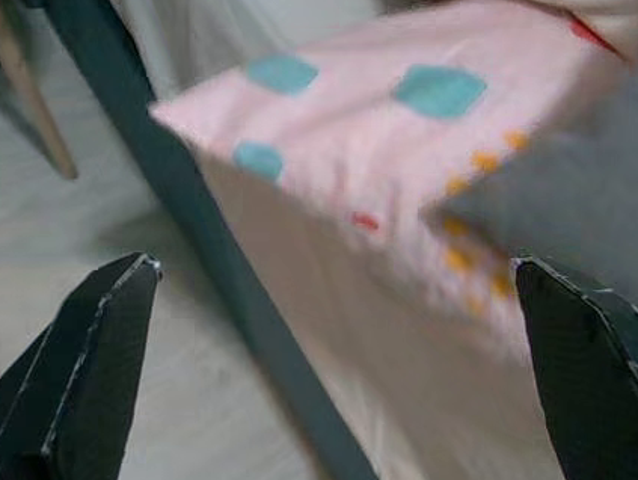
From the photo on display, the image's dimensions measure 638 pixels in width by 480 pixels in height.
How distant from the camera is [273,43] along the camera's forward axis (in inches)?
19.31

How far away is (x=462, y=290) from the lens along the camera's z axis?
1.094ft

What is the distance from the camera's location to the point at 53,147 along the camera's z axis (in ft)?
2.545

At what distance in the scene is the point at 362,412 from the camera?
1.740 ft

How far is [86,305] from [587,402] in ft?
0.230

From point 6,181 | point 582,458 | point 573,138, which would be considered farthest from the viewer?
point 6,181

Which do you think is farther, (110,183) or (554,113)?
(110,183)

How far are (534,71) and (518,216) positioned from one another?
142mm

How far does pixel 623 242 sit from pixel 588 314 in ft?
0.638

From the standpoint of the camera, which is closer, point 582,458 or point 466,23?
point 582,458

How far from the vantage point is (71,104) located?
0.850 metres

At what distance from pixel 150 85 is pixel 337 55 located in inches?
13.24

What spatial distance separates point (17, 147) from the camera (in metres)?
0.815

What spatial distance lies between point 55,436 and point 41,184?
2.682ft

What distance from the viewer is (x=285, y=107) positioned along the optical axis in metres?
0.368

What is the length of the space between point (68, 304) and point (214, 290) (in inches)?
27.91

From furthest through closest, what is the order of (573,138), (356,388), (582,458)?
(356,388) → (573,138) → (582,458)

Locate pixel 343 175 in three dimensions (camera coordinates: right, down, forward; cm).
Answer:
(1.3, -3.6, 34.1)

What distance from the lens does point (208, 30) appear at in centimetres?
53.1

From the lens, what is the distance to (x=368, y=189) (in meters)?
0.340

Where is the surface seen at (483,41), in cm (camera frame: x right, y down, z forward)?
(10.9, -13.1, 40.1)

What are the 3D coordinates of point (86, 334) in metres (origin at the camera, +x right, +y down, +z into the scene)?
(-0.030, 0.012, 0.079)

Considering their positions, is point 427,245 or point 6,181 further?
point 6,181
